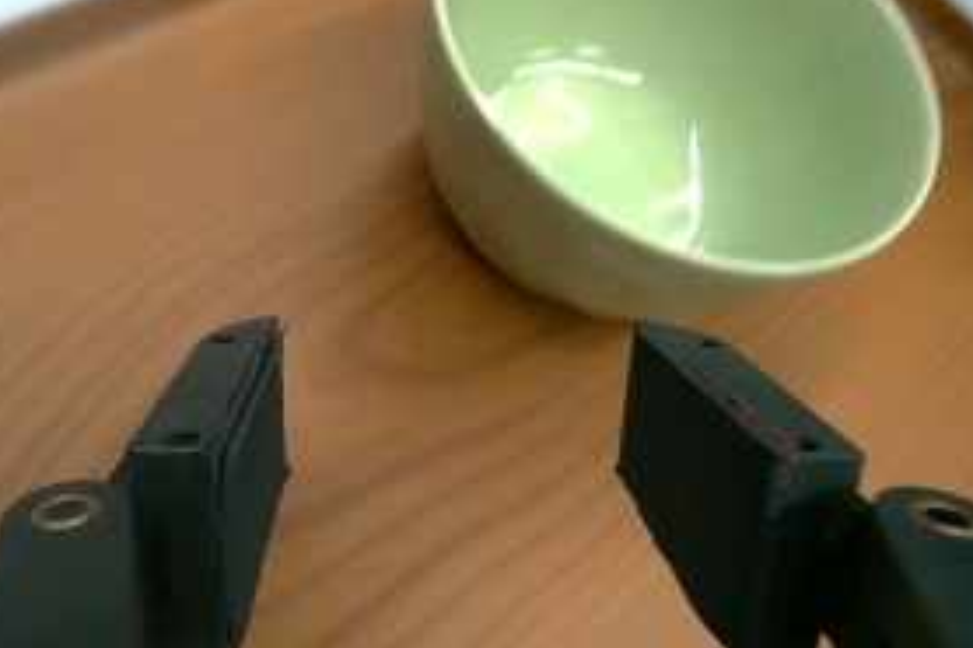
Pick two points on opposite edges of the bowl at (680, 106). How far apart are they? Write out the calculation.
Actual size ≈ 11.8 cm
Edges: (425, 122), (939, 122)
Size in the image = 939 - 425 = 514 px
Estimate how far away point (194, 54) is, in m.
0.210
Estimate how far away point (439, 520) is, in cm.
17.6
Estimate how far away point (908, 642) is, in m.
0.058
